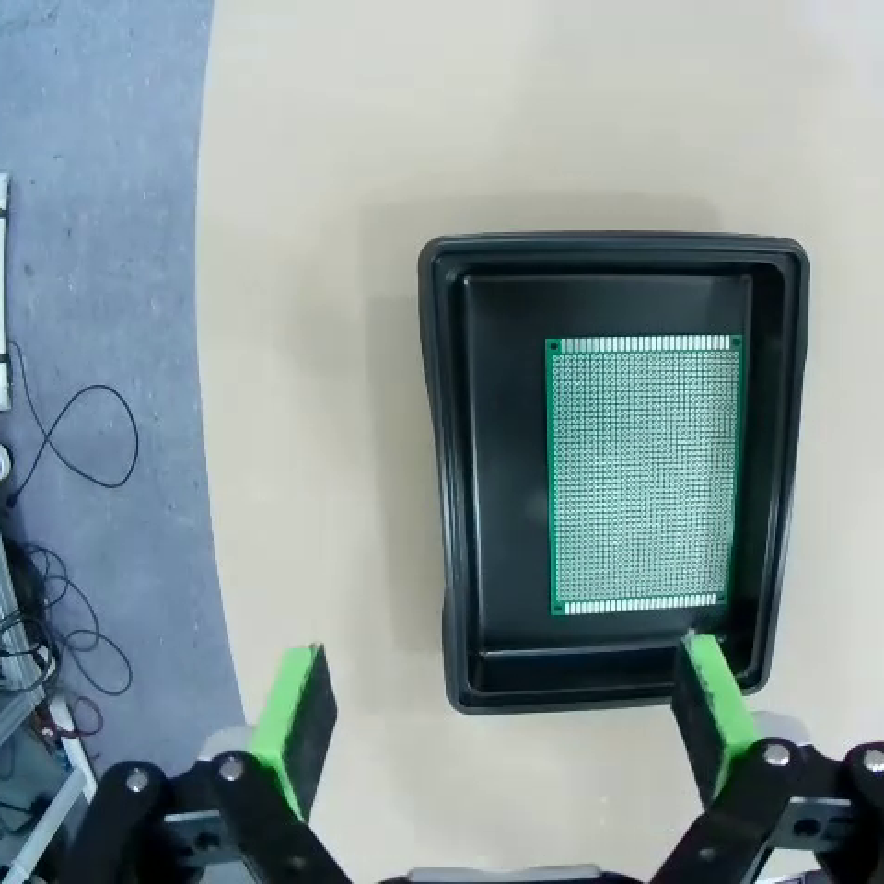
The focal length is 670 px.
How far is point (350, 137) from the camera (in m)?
0.228
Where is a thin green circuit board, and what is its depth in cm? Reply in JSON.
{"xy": [643, 409], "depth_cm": 25.7}
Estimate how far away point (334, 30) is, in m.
0.216
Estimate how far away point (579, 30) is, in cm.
21.8
